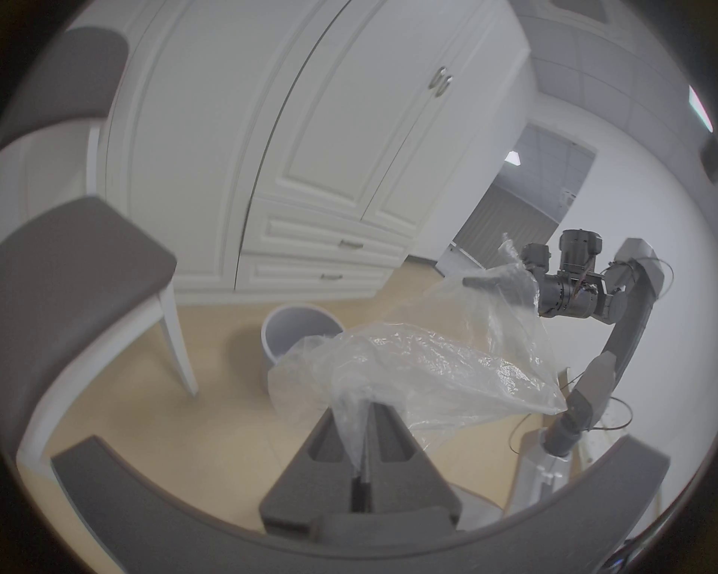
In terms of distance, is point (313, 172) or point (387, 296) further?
point (387, 296)

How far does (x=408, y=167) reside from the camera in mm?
646

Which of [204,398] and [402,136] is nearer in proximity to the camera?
[204,398]

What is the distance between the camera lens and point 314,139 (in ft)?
1.42

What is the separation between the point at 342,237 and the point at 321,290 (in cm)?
29.4

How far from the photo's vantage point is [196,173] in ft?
1.09

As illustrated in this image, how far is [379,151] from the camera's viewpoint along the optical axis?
54.7 cm

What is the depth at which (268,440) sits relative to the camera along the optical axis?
40.0cm

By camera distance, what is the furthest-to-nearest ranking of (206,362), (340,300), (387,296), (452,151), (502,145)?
(502,145)
(387,296)
(340,300)
(452,151)
(206,362)

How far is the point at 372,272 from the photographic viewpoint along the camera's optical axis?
3.266ft

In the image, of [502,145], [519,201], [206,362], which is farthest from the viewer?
[519,201]

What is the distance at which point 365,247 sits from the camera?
0.82 m

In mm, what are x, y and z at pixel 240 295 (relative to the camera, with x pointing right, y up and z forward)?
(-453, -30, 667)

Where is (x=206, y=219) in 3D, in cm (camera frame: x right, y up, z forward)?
(-41.2, 18.4, 42.4)

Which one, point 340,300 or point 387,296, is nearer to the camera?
point 340,300

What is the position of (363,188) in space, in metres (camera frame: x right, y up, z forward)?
(0.014, 0.344, 0.624)

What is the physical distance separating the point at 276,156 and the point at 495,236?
6351 millimetres

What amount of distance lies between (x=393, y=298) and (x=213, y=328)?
3.492ft

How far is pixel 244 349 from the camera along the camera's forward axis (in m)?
0.57

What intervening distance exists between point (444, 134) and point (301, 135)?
0.56 metres

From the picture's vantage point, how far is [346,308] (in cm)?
100.3

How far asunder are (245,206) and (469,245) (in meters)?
6.31

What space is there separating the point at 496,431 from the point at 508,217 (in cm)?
605.8
